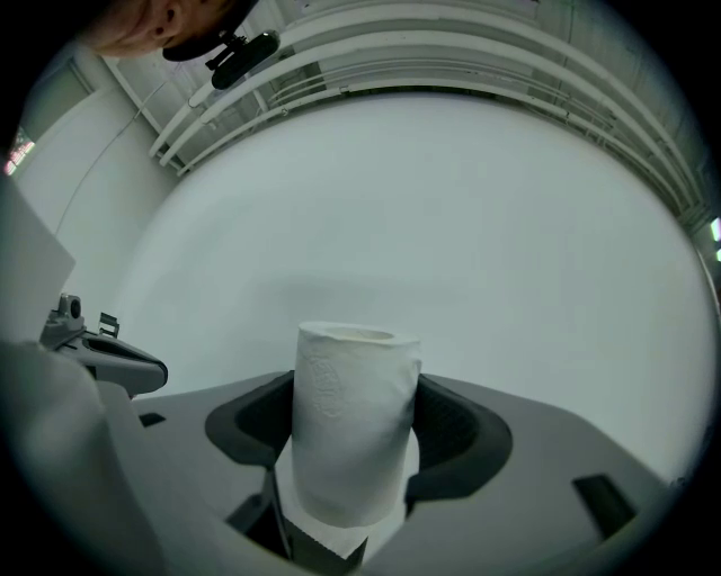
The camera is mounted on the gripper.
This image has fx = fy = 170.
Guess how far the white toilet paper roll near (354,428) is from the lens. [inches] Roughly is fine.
3 inches, roughly.
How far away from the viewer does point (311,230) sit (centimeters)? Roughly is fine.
I'd estimate 25 centimeters.
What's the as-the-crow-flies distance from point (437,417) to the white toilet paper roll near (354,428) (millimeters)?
roughly 43 millimeters
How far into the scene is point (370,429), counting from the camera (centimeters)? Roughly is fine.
Its depth is about 7 centimeters.
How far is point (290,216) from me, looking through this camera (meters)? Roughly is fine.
Approximately 0.27 meters.
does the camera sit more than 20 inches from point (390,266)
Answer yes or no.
no
